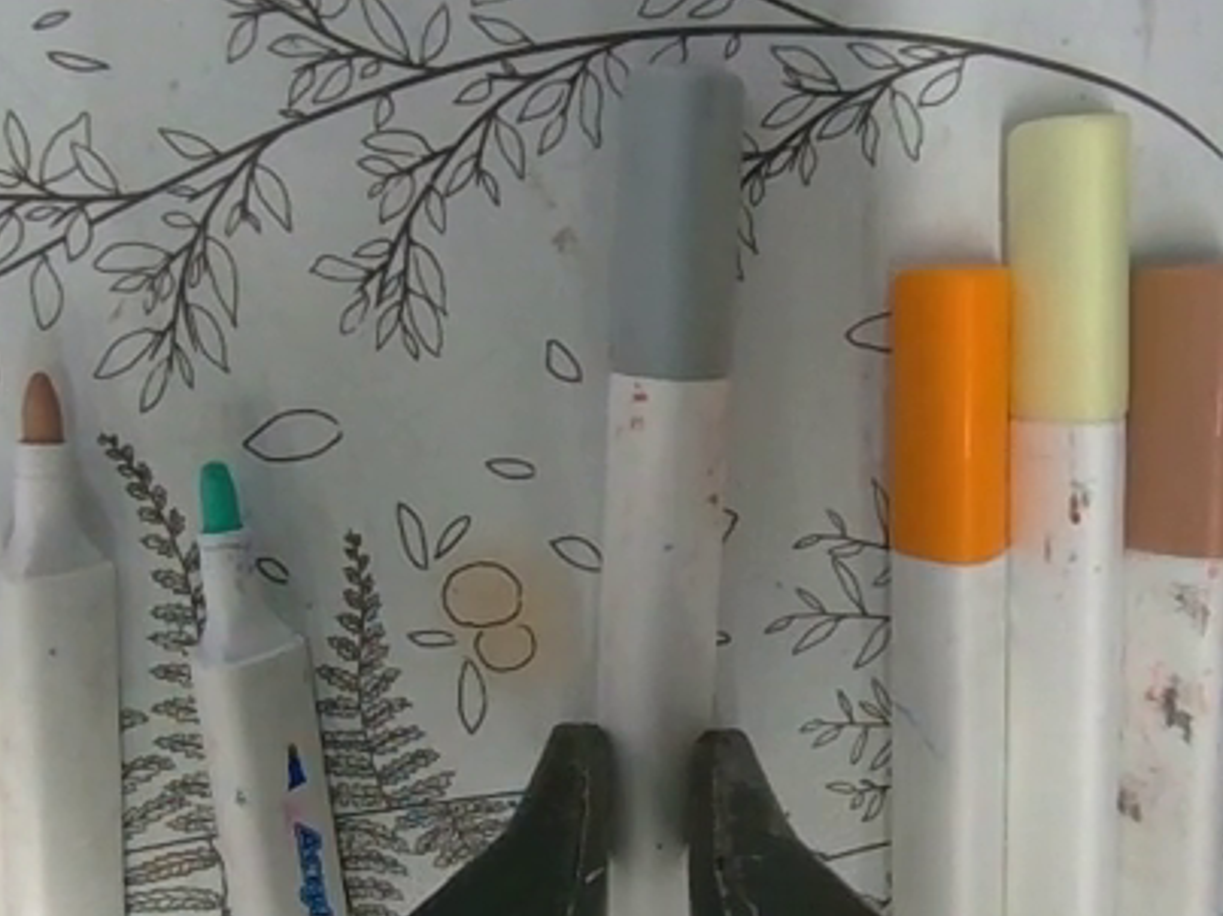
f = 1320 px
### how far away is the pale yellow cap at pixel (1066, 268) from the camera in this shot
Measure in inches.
It's 5.2 in away.

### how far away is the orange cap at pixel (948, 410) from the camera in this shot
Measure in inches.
It's 5.3 in away.

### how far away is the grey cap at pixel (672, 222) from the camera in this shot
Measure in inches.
It's 5.2 in away.

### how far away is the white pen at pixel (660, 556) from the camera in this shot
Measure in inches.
It's 5.4 in away.

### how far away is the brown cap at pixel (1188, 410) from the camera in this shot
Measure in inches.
It's 5.4 in away.

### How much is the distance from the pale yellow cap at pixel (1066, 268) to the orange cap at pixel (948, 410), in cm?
Around 1.8 cm.

